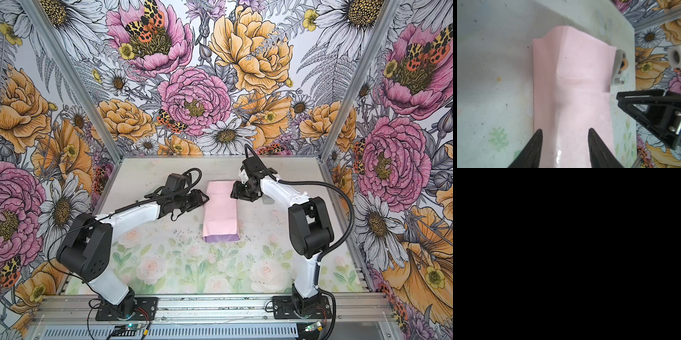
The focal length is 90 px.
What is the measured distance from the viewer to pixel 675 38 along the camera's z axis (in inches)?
19.62

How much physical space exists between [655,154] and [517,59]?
0.818m

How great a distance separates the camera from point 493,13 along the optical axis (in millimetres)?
135

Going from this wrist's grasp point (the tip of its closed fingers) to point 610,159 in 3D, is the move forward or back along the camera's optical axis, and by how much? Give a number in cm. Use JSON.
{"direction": "back", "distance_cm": 3.3}

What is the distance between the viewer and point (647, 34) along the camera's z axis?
23.00 inches

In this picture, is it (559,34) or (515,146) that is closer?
(559,34)

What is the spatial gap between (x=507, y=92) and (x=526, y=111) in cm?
4.4

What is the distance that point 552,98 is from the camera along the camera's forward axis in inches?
4.51

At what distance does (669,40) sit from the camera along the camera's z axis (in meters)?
0.516

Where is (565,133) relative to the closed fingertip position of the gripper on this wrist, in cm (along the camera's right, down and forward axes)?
(-0.1, 1.2, 2.8)

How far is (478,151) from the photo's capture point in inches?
4.99

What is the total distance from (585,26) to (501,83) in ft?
0.847

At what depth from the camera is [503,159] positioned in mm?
146

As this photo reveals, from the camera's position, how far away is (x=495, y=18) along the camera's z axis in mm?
137

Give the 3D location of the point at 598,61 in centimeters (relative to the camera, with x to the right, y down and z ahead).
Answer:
(5.2, -3.7, 16.6)

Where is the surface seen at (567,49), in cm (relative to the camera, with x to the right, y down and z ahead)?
(-0.2, -4.1, 12.0)

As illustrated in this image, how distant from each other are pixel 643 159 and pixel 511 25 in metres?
0.881

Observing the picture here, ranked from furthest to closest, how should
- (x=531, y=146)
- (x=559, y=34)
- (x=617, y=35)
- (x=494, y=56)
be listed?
(x=617, y=35)
(x=494, y=56)
(x=559, y=34)
(x=531, y=146)

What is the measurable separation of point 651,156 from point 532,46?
2.682 feet

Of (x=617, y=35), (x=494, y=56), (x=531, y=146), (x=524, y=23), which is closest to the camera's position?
(x=531, y=146)

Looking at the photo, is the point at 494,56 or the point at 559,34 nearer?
the point at 559,34

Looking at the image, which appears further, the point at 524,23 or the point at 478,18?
the point at 524,23

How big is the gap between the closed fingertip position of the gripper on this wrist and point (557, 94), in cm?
4.3

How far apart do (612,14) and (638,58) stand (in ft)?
1.218

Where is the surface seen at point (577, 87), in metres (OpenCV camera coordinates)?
(0.012, 0.004, 0.136)

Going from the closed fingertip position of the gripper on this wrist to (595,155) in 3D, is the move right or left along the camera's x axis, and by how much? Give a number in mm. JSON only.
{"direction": "right", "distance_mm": 25}

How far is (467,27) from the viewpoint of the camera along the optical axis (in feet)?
0.387
